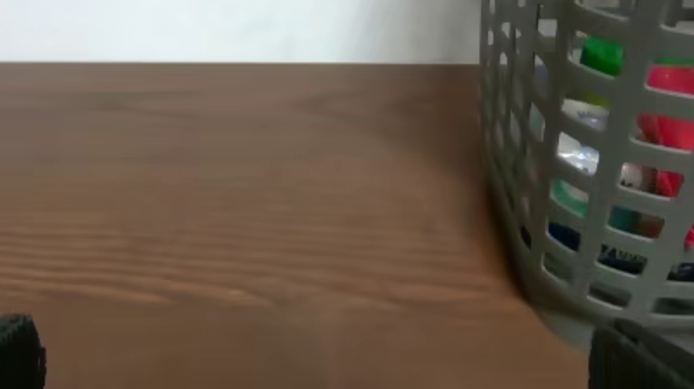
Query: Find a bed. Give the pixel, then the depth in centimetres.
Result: Bed not visible.
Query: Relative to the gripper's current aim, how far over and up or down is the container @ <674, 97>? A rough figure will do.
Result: Right by 13 centimeters; up by 0 centimeters.
